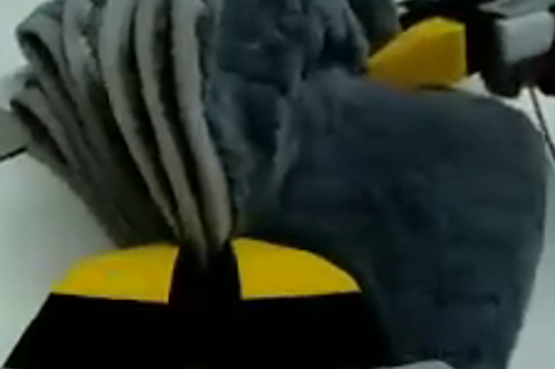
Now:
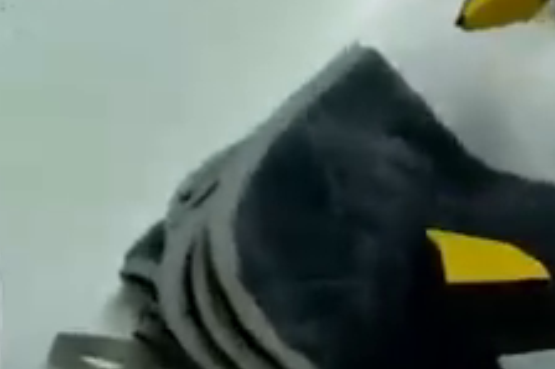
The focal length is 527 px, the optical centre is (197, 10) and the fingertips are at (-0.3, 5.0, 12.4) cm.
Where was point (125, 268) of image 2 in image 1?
[22, 26]
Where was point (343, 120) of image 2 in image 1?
out of view
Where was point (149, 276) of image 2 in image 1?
[44, 34]
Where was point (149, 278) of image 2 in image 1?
[44, 38]
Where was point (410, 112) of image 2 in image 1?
out of view
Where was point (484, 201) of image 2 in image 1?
[425, 98]
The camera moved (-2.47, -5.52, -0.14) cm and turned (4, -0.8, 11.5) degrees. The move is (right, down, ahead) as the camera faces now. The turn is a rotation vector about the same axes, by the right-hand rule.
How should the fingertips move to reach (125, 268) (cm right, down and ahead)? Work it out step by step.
In image 1: (22, 26)
Lens distortion: too large to triangulate
Depth ≈ 16.8 cm
Right of the camera ≈ -2.5 cm
Down from the camera ≈ 9.1 cm
From the fingertips = (right, down, depth) - fingertips = (-2.5, 9.1, 16.8) - (-0.3, 5.0, 12.4) = (-2.2, 4.1, 4.4) cm
Between the fingers? no
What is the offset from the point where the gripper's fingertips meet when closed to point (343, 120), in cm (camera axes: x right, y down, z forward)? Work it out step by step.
In image 1: out of view, so can't triangulate
Depth ≈ 19.9 cm
Right of the camera ≈ 5.7 cm
Down from the camera ≈ 4.3 cm
From the fingertips = (right, down, depth) - fingertips = (5.7, 4.3, 19.9) - (-0.3, 5.0, 12.4) = (6.0, -0.7, 7.5) cm
Between the fingers? no
